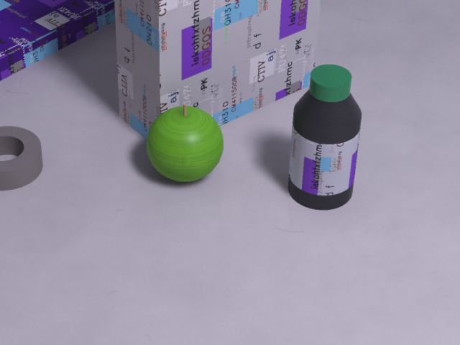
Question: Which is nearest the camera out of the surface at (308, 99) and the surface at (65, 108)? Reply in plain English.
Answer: Looks like the surface at (308, 99).

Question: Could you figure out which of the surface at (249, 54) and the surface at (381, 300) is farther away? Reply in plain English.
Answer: The surface at (249, 54).

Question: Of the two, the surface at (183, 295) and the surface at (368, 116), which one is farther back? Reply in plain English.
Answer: Farther: the surface at (368, 116)

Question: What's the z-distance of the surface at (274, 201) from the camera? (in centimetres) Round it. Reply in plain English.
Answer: 90 cm or so.

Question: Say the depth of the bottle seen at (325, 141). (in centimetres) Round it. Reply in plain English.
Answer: 85 cm or so.

